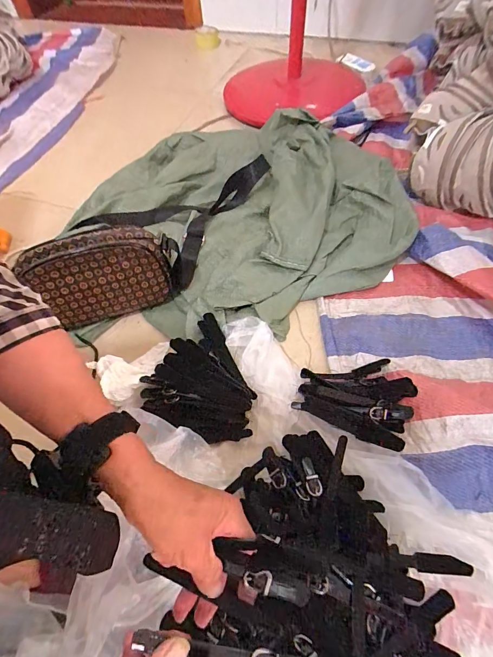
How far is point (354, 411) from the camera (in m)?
0.435
